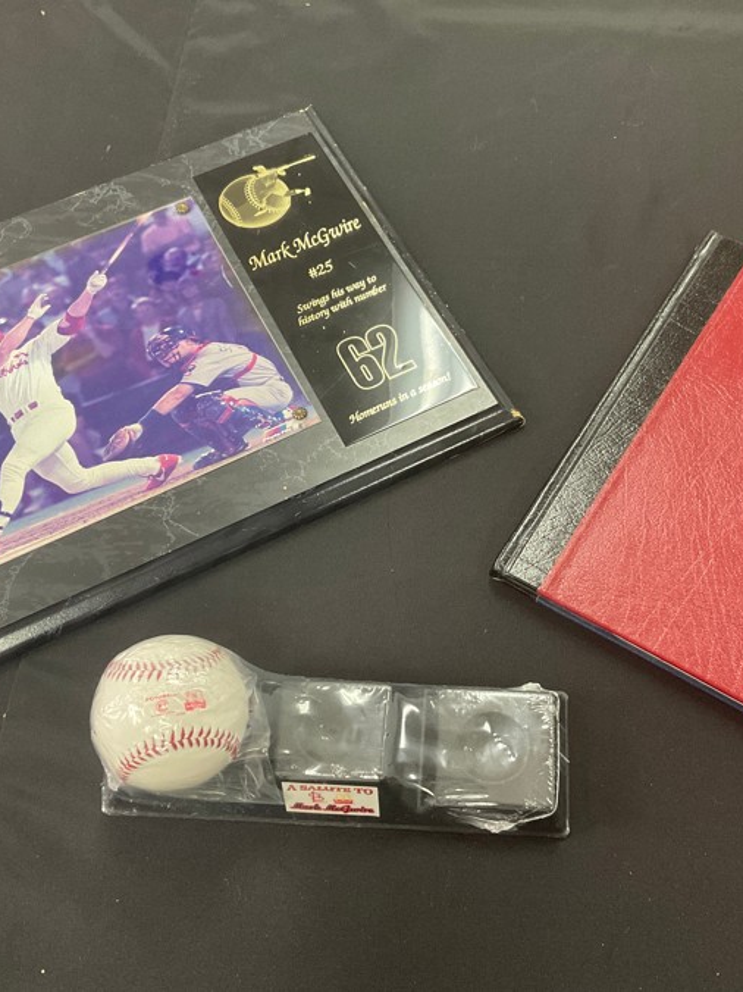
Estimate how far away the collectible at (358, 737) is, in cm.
52.8
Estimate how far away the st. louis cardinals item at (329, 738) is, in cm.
52.8
